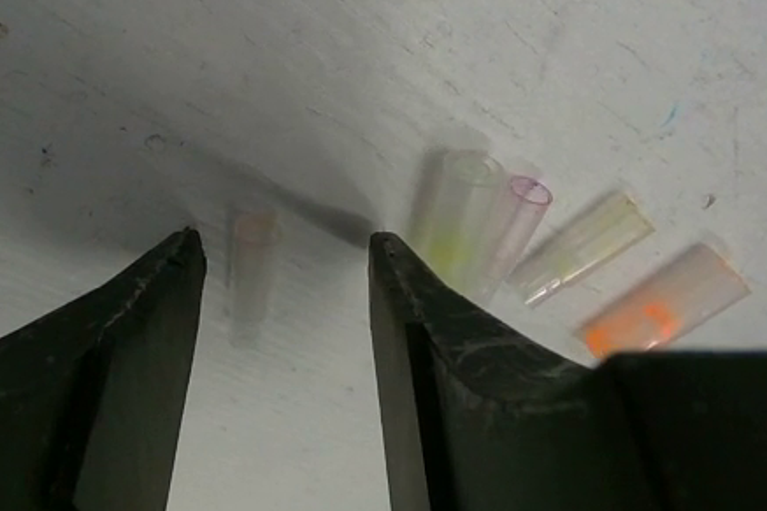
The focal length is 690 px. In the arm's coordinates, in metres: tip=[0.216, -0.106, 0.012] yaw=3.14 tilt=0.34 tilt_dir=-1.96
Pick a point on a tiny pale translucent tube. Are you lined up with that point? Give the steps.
Tiny pale translucent tube: at (695, 285)
Going straight down, the gripper lands at: (280, 237)
Offset right in the image: about 0.103 m
Offset up in the image: about -0.023 m
Image right, in the arm's axes = (cos(yaw), sin(yaw)) = (cos(3.14), sin(3.14)) = (-1.000, 0.002)
Image up, in the arm's axes = (-sin(yaw), cos(yaw)) = (-0.002, -1.000)
Move = offset right * image right + offset up * image up = 0.103 * (-1.000, 0.002) + (-0.023) * (-0.002, -1.000) = (-0.103, 0.023) m
Target = tip + move = (0.216, -0.106) + (-0.103, 0.023) = (0.113, -0.083) m
Length of the move = sqrt((-0.103)^2 + 0.023^2) = 0.106 m
Lined up (within 0.02 m)? 0.106 >= 0.02, so no
